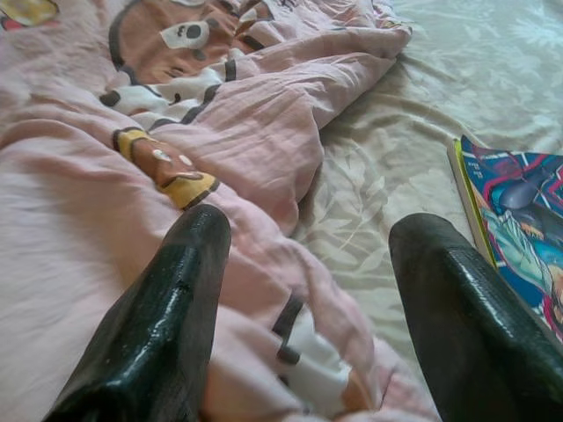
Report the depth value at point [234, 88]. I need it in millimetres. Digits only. 310
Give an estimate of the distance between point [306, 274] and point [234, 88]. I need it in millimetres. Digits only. 188
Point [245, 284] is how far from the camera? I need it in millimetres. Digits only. 183
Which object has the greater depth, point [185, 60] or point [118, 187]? point [185, 60]
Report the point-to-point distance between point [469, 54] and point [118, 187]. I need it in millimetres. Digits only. 508
